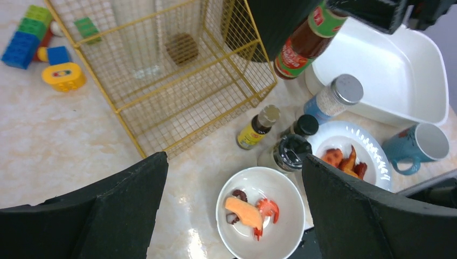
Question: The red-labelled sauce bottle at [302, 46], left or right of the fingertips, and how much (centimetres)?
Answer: Right by 9.4 centimetres

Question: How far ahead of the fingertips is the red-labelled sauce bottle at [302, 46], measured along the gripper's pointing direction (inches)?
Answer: Approx. 8.1 inches

